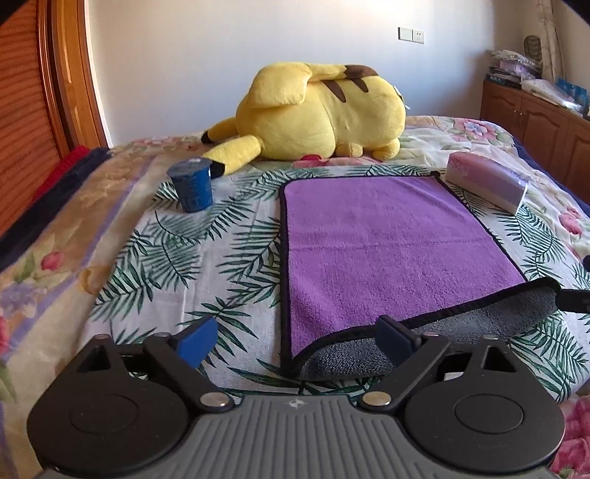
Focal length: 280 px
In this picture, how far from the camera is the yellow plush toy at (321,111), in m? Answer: 0.516 metres
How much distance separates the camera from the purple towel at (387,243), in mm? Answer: 304 millimetres
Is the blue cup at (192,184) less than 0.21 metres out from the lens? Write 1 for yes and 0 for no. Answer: 0
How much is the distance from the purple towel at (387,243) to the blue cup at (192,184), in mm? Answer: 268 millimetres
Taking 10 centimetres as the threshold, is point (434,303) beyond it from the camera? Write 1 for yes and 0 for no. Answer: 1
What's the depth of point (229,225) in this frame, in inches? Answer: 13.9 inches
